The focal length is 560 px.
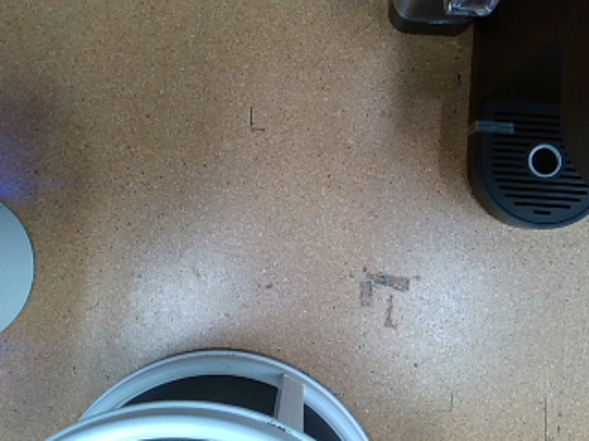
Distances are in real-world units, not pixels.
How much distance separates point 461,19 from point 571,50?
0.184 metres

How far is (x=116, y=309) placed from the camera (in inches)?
20.50

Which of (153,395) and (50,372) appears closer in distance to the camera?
(153,395)

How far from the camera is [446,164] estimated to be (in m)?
0.522

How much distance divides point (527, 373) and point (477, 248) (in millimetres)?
121

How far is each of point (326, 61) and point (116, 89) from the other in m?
0.197

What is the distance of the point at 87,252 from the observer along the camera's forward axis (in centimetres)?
52.3

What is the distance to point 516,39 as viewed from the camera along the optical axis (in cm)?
41.6

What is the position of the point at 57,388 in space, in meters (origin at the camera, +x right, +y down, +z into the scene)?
(-0.224, 0.154, 0.519)

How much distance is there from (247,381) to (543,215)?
290 millimetres

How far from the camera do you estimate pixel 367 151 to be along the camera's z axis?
1.715 ft

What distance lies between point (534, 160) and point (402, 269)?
0.490 feet

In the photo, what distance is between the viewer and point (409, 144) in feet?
1.715

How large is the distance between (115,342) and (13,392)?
103 millimetres

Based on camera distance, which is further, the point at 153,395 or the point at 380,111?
the point at 380,111

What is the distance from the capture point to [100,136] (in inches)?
20.72

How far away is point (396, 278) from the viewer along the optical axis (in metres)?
0.518

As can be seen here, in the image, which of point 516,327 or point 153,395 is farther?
point 516,327

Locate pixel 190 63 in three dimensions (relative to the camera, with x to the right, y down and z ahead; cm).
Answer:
(-10.5, -14.6, 52.7)

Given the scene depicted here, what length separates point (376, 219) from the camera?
0.521m

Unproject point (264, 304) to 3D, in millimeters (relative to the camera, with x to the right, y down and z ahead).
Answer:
(-36, 78, 519)
